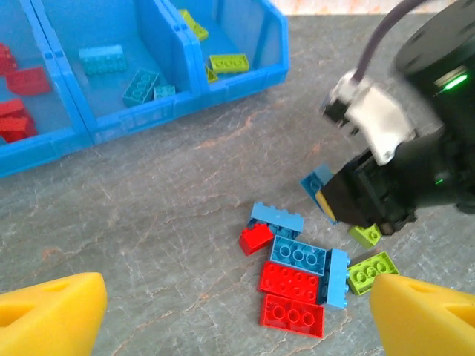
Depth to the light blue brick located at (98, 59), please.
43.7cm from the camera.
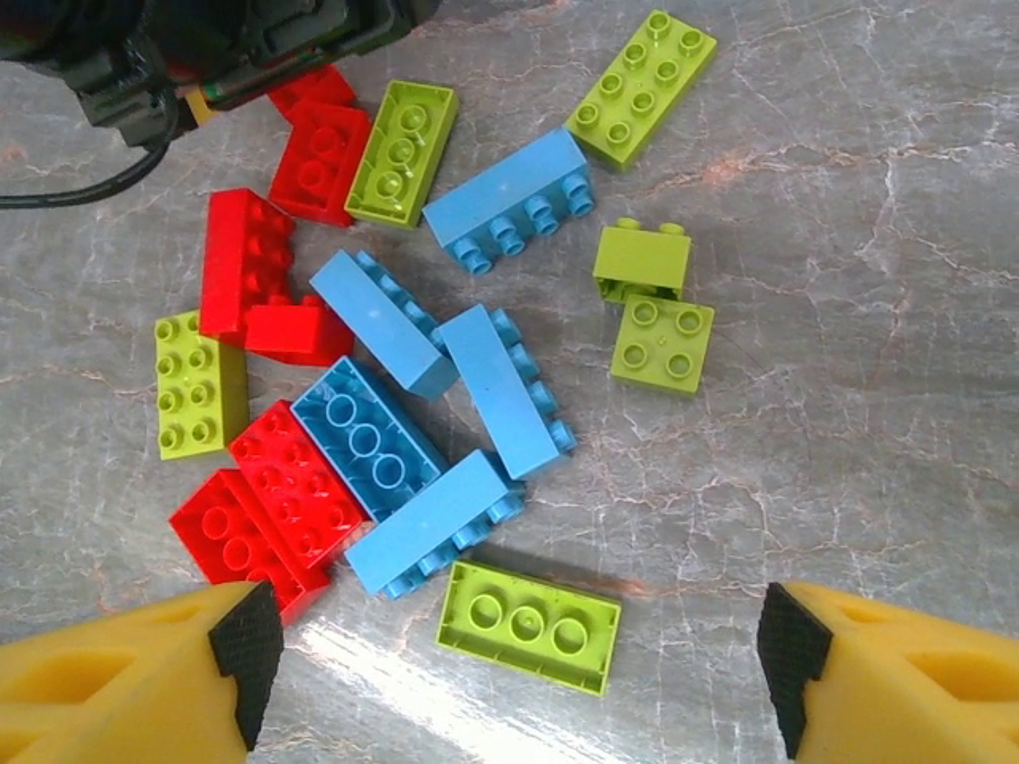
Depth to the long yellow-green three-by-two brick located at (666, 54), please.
25.5cm from the camera.
